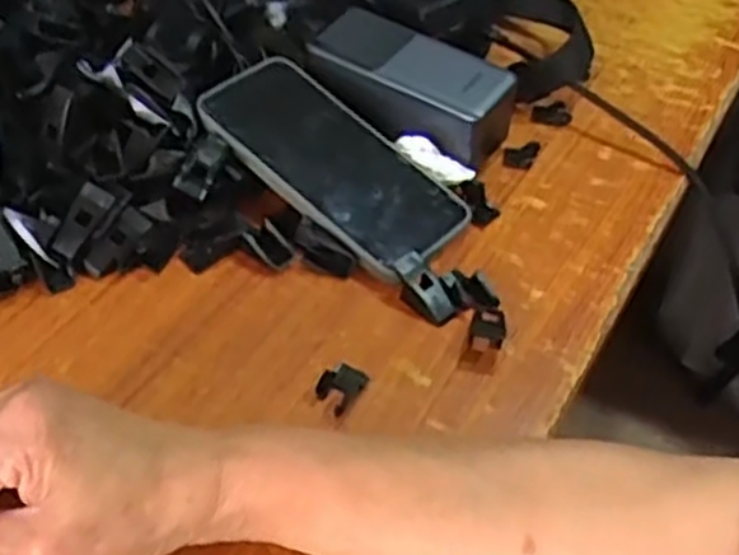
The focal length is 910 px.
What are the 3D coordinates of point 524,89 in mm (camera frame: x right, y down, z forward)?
(106, -129, 628)

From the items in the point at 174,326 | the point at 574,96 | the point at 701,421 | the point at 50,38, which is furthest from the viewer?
the point at 701,421

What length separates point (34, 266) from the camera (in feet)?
1.545

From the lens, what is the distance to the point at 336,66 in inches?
22.12

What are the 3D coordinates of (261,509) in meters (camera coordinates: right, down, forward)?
(-0.042, 0.090, 0.352)

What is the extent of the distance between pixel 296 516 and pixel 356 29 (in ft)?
1.167

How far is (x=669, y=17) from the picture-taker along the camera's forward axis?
74.9cm

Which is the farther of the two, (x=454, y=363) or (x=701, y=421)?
(x=701, y=421)

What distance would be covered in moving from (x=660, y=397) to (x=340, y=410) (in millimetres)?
921

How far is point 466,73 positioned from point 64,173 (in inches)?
9.57

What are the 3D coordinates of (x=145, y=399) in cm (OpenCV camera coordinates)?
(-10.9, 5.9, 44.0)

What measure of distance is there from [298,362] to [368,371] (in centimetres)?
3.6

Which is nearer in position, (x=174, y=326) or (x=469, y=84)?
(x=174, y=326)

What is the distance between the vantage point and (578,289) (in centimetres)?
51.1

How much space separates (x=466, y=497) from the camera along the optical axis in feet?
1.174

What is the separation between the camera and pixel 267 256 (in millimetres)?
506

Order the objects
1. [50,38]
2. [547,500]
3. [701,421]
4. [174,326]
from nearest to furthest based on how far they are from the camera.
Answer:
[547,500] → [174,326] → [50,38] → [701,421]

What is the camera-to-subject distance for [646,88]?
26.22 inches

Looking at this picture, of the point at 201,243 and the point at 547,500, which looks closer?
the point at 547,500

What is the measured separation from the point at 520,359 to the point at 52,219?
0.262m

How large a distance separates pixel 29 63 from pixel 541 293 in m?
0.313

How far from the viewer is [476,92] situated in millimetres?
546

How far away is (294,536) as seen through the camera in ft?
1.170
